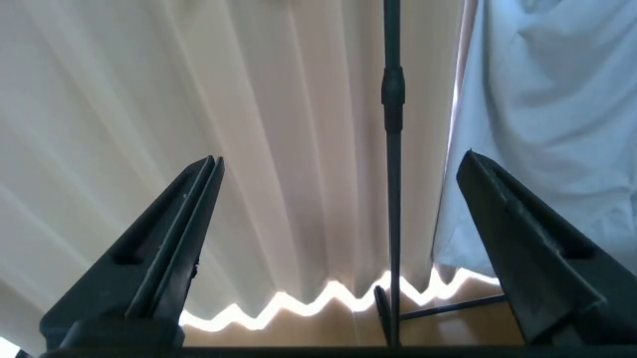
Which is farther out, the point at (457, 199) or the point at (558, 122)? Answer: the point at (457, 199)
Tell me the distance from the viewpoint to the point at (457, 242). Answer: approximately 0.710 m
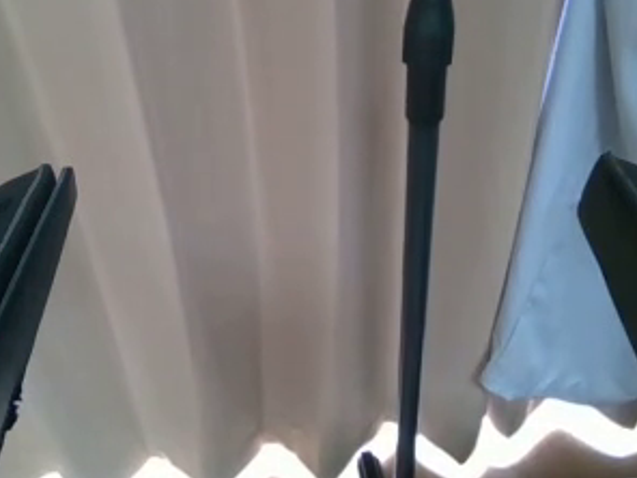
Tell me the distance from the viewpoint to the point at (569, 65). Answer: approximately 0.539 m
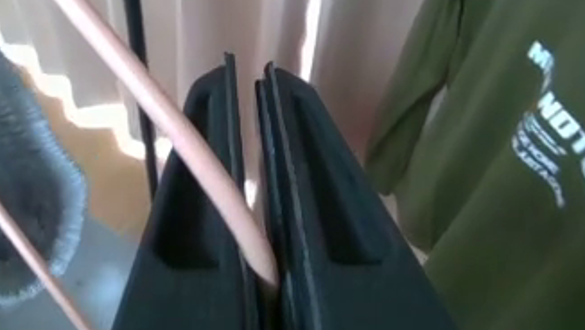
Tell me the distance from the viewpoint to the point at (472, 219). Answer: approximately 0.561 m
